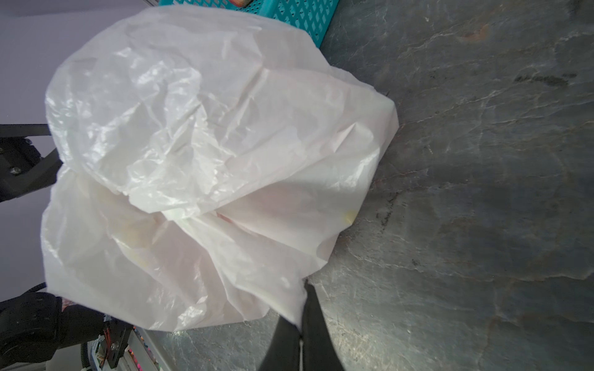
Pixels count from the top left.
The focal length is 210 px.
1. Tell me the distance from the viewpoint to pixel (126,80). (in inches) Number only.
3.0
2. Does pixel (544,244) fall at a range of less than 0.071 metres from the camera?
no
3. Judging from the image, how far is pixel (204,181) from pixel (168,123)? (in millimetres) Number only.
23
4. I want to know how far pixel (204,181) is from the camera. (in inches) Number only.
2.8
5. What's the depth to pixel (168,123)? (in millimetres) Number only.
72
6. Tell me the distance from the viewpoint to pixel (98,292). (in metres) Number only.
0.099
